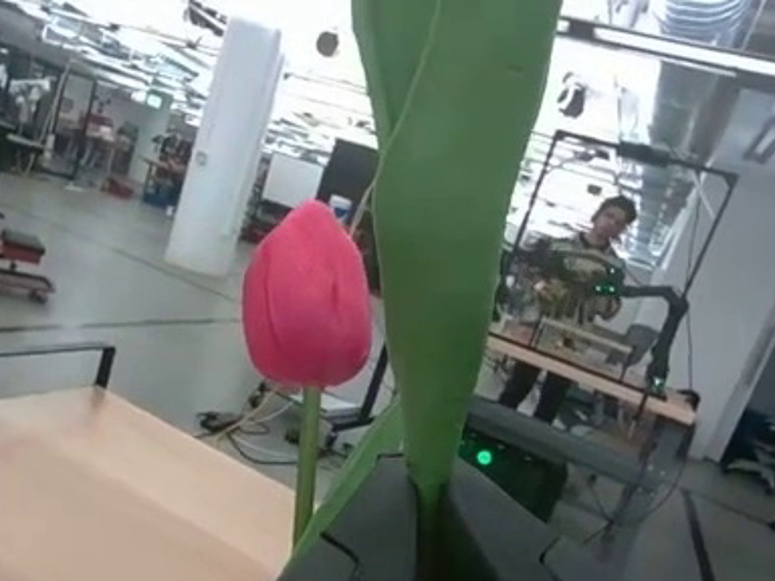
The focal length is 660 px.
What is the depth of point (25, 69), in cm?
441.9
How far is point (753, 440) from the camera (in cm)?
460.9
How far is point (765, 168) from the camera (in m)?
4.353
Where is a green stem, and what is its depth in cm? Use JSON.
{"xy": [305, 501], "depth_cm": 16.2}
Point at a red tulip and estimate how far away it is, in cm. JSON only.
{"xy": [305, 295], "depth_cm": 15.6}
